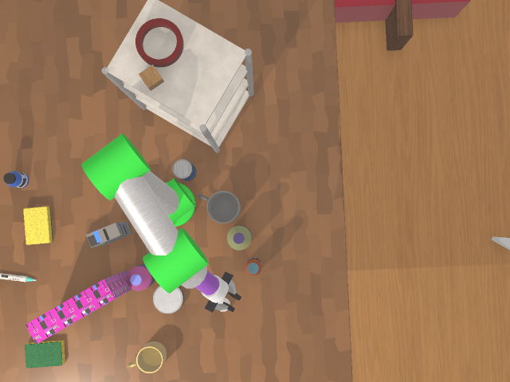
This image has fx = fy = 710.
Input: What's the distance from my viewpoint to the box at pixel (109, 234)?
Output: roughly 6.1ft
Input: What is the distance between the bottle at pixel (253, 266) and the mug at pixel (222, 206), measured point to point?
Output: roughly 0.8ft
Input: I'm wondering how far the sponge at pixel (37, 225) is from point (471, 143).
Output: roughly 5.4ft
